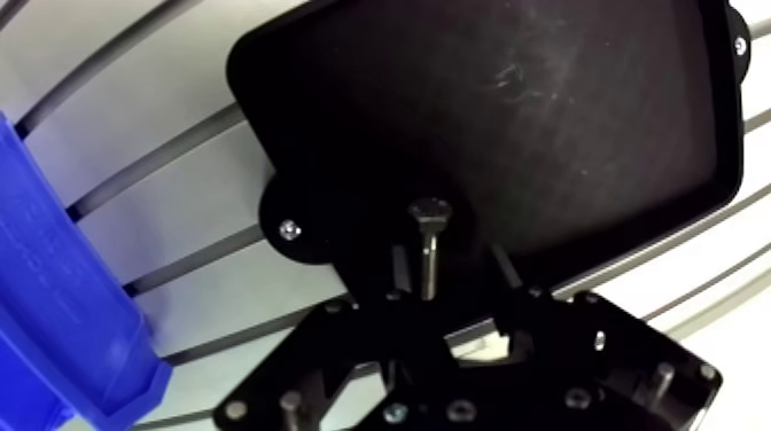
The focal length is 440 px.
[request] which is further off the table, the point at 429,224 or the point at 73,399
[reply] The point at 73,399.
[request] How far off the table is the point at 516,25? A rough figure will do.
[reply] 0 millimeters.
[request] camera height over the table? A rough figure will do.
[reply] 164 millimeters.
